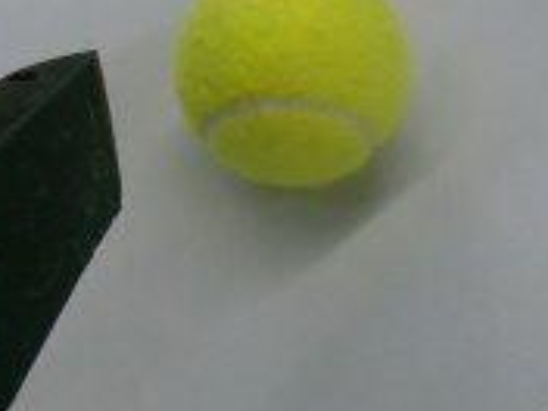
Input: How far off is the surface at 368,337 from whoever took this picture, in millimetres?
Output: It's 195 mm away.
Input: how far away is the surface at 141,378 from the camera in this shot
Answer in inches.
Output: Its depth is about 7.8 in.
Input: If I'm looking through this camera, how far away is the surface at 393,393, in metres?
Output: Estimated at 0.189 m.
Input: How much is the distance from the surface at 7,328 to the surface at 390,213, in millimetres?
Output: My estimate is 147 mm.
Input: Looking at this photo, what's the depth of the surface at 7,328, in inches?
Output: The depth is 3.0 in.
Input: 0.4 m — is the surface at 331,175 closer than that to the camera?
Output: yep
